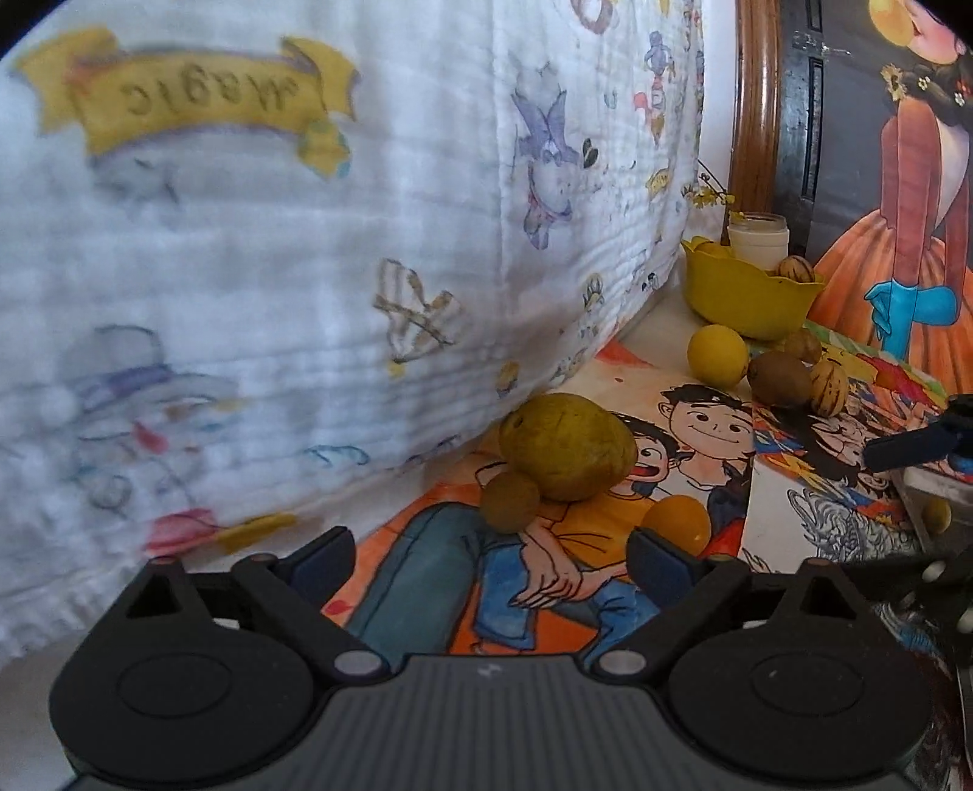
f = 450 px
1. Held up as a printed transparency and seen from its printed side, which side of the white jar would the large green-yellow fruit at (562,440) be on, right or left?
Left.
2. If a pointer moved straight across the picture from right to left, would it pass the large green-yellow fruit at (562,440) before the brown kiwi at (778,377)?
No.
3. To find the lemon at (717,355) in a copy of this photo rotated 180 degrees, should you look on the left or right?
Left.
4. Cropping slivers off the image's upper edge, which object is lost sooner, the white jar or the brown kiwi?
The white jar.
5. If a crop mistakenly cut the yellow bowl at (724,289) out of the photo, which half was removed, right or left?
Right.
